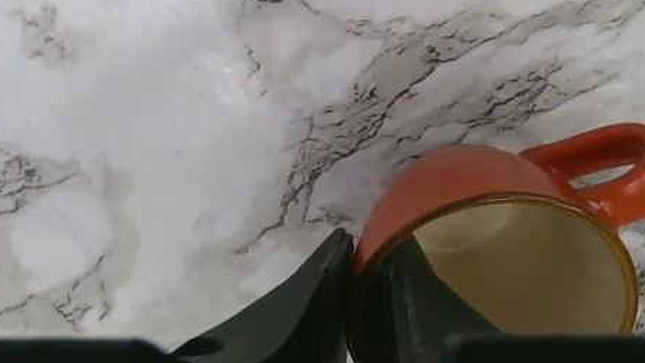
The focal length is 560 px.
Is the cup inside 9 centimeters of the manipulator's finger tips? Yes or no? Yes
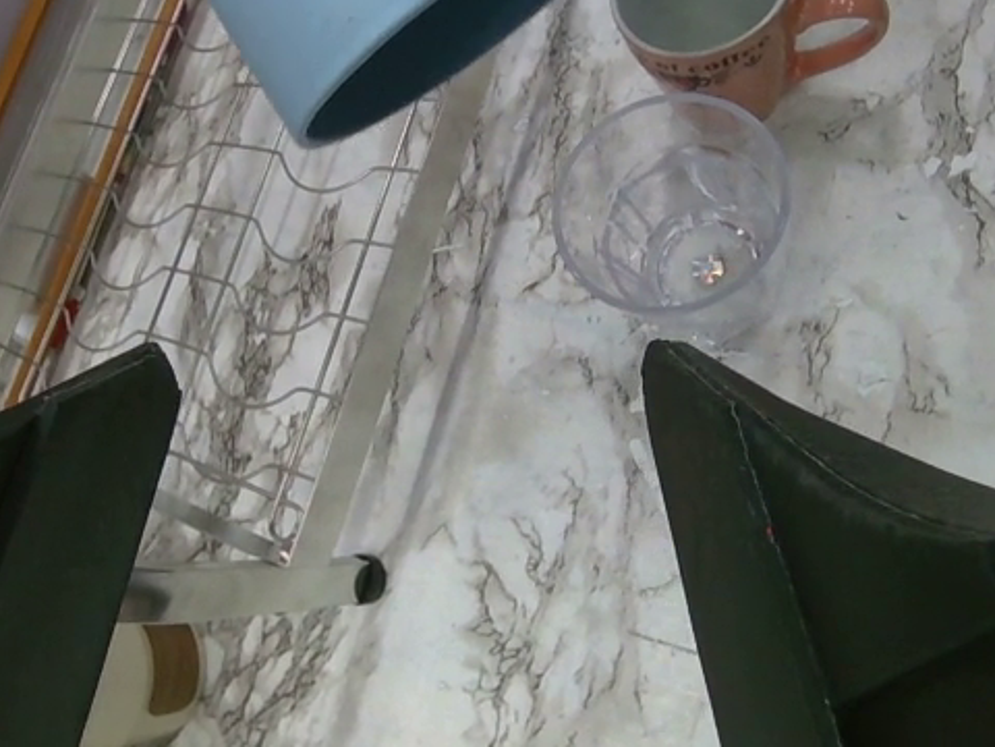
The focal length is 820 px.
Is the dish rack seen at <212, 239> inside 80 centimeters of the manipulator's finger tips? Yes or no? Yes
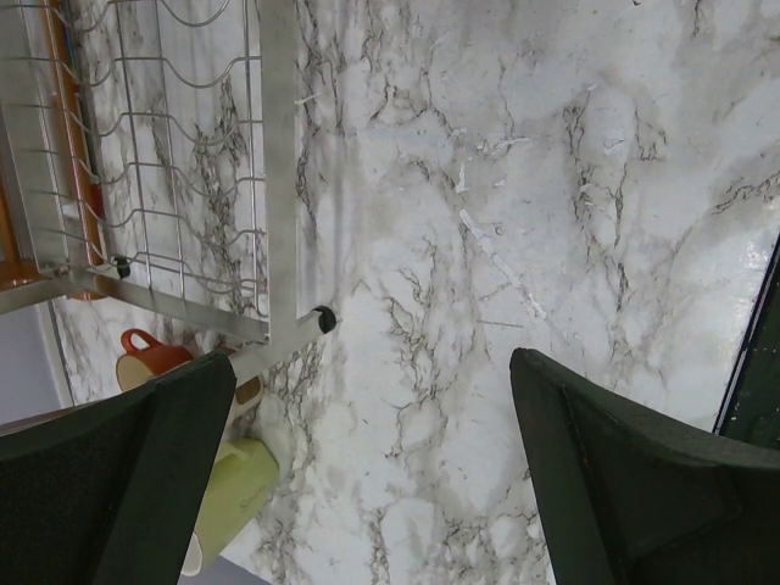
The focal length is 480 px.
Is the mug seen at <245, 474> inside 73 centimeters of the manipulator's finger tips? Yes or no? Yes
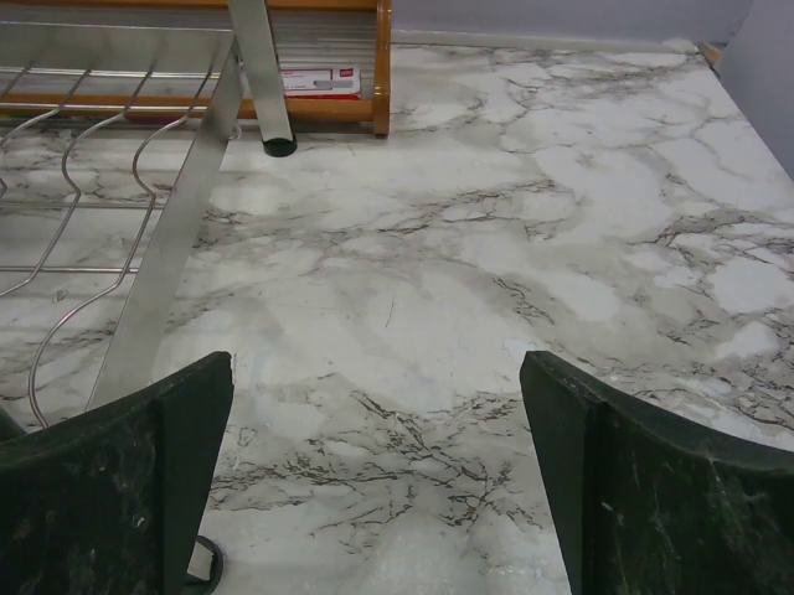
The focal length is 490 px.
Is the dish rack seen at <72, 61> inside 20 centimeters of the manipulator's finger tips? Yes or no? No
